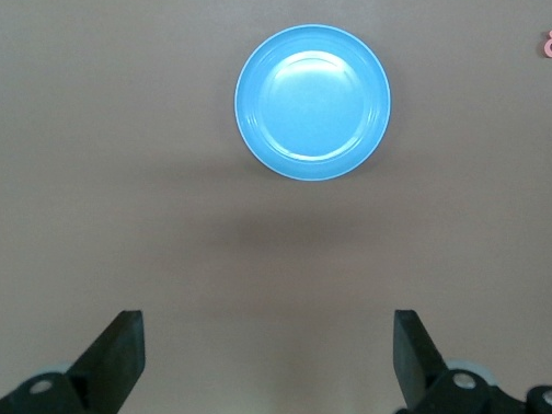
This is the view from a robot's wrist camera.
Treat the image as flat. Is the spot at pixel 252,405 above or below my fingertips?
below
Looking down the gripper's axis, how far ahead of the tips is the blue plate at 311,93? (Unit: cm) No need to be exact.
40 centimetres
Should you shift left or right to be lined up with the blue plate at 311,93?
right
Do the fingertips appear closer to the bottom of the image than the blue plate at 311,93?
yes
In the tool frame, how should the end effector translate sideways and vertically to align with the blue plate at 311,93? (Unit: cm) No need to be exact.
3 centimetres to the right, then 11 centimetres up
